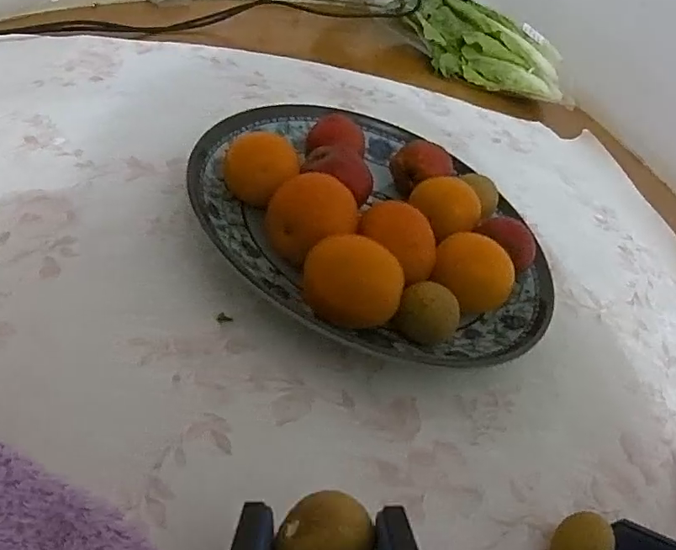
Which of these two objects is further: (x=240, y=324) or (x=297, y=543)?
(x=240, y=324)

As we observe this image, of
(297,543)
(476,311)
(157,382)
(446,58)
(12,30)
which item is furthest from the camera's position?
(446,58)

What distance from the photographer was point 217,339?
171mm

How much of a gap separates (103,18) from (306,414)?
0.402 m

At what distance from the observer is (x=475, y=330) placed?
0.212 meters

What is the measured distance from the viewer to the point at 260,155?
202mm

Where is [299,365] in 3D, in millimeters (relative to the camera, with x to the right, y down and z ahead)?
(-13, 31, 175)

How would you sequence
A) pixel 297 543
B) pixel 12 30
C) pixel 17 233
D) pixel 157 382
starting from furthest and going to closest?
pixel 12 30 → pixel 17 233 → pixel 157 382 → pixel 297 543

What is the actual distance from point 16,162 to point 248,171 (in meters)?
0.114

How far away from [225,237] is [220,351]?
4.6cm

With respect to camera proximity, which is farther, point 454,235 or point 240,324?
point 454,235

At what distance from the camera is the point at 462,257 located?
0.201m

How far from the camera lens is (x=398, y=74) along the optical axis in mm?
454

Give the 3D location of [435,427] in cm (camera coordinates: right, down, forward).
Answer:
(3.5, 5.4, 17.7)

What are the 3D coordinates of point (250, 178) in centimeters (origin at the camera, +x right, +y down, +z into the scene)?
(-3.4, -3.9, 20.2)

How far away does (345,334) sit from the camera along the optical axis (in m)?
0.165

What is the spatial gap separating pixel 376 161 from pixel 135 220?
0.141 metres

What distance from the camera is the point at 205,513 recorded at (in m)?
0.127

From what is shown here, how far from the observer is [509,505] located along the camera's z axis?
0.536 ft

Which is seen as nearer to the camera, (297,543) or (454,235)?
(297,543)

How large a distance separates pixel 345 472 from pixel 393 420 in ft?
0.096

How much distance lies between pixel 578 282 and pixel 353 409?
0.194 metres

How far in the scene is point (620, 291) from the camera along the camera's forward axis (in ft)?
1.006
